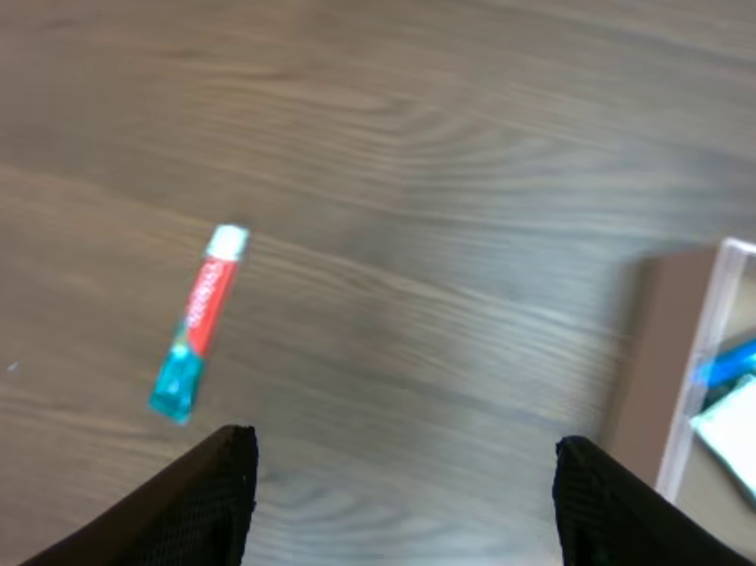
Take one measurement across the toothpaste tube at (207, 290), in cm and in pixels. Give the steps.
Physical span: about 14.5 cm
Edges: (167, 414), (230, 224)
Span in the image = sqrt((230 - 167)^2 + (414 - 224)^2) = 200 px
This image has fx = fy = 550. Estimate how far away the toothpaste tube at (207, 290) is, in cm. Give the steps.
Distance = focal length * physical span / span in the image = 550 * 14.5 / 200 = 39.9 cm
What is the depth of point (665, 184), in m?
0.388
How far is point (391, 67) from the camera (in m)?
0.405
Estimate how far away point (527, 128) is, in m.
0.396
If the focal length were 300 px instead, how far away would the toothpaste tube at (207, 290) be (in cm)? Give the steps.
Distance = focal length * physical span / span in the image = 300 * 14.5 / 200 = 21.8 cm
